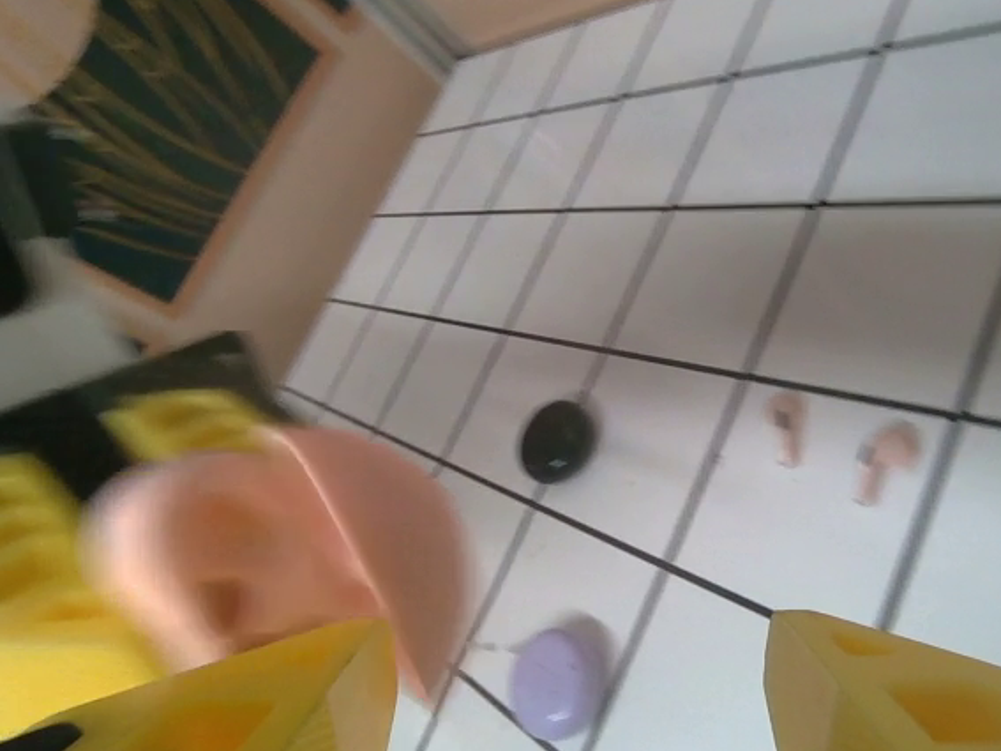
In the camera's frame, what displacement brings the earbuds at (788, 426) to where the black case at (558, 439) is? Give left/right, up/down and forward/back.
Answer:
Left: 0.105 m, down: 0.010 m, forward: 0.071 m
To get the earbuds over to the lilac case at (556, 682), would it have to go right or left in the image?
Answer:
Left
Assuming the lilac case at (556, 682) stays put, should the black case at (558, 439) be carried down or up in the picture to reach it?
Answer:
Down
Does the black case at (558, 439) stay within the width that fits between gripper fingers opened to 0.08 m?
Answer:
Yep
